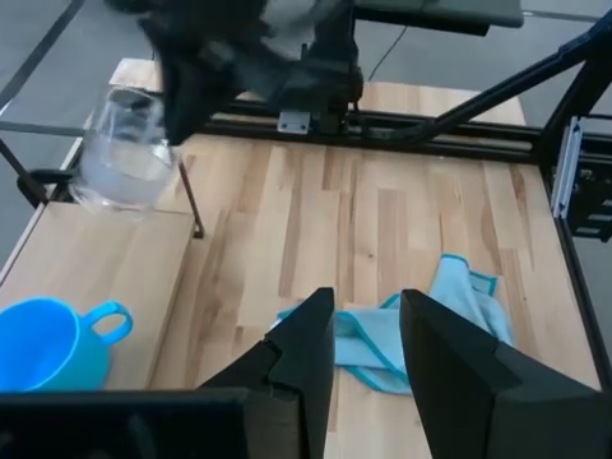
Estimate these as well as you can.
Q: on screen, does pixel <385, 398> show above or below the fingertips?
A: Below
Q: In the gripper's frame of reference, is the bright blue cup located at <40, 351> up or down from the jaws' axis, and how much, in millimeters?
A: Down: 196 millimeters
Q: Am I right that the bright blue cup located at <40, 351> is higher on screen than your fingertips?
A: No
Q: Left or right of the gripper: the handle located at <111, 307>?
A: Left
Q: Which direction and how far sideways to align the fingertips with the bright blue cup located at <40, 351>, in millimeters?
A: Left: 304 millimeters
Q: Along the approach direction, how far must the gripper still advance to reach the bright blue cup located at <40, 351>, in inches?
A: About 9.8 inches
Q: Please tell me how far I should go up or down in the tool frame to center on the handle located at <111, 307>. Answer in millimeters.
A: Down: 149 millimeters
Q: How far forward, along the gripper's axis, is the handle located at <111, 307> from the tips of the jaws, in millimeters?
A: About 254 millimeters
